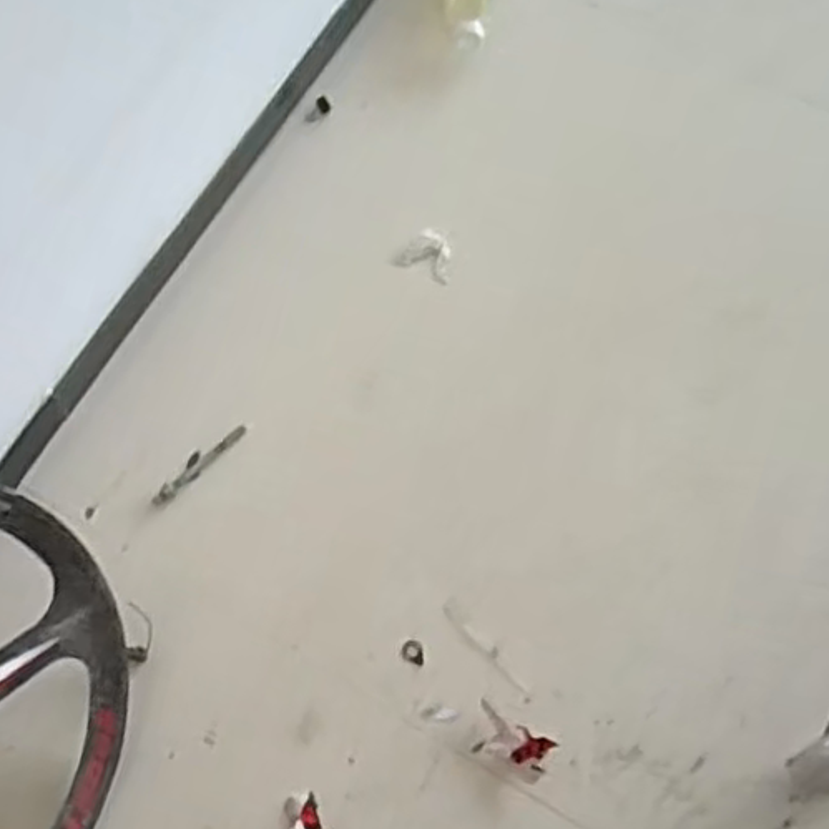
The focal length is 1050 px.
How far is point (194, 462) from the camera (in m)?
0.995
